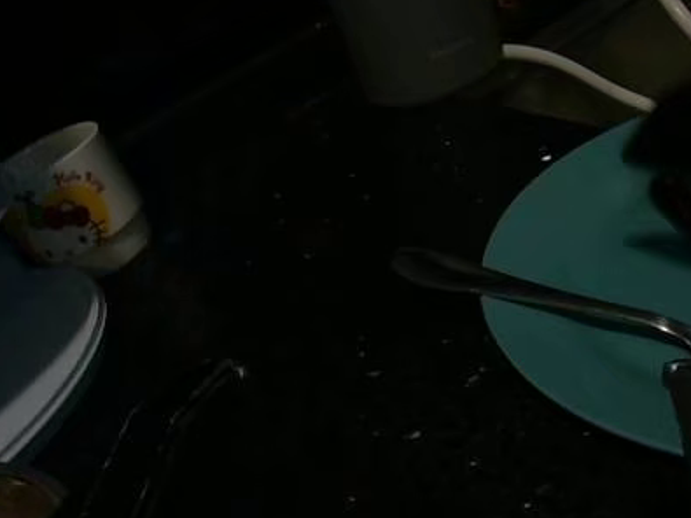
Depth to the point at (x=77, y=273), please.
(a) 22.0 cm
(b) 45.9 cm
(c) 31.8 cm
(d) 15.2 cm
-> b
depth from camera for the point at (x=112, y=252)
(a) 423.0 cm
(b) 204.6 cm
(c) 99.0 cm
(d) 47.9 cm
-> d
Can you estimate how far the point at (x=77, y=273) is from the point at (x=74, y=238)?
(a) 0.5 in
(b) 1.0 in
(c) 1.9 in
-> b
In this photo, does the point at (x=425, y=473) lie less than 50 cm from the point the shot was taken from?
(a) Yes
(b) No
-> a
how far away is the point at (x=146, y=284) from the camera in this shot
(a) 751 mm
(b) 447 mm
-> b
